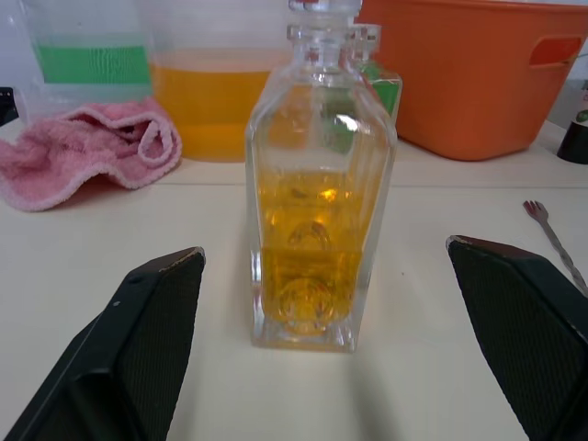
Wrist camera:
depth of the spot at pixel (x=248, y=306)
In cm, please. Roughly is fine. It's 20 cm away.
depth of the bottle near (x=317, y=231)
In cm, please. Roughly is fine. It's 15 cm away.
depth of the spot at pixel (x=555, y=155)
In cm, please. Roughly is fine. It's 42 cm away.
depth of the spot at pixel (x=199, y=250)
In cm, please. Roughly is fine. It's 10 cm away.
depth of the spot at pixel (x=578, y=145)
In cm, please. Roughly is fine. It's 39 cm away.
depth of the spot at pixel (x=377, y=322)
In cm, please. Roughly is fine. It's 19 cm away.
